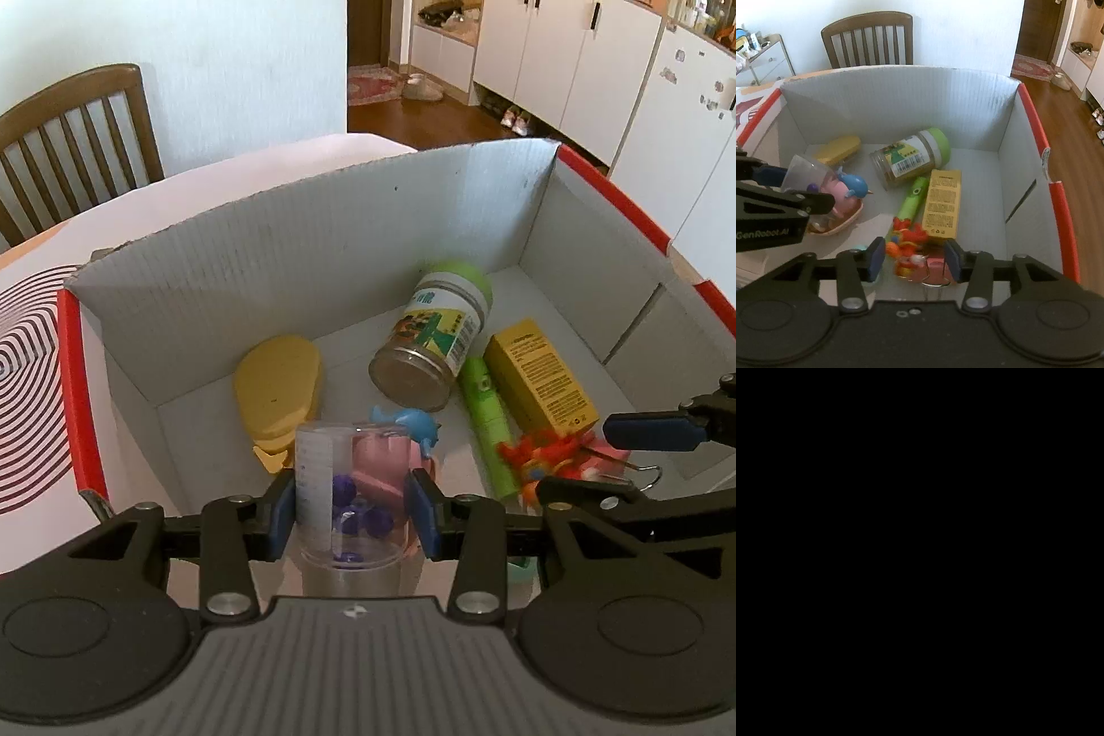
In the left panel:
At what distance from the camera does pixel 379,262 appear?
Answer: Somewhere near 23.4 centimeters.
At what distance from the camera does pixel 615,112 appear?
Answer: Somewhere near 134.3 centimeters.
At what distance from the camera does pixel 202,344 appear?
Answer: Somewhere near 21.1 centimeters.
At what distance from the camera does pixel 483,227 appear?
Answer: Somewhere near 25.5 centimeters.
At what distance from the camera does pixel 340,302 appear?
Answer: Somewhere near 24.3 centimeters.
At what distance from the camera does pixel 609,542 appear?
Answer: Somewhere near 7.3 centimeters.
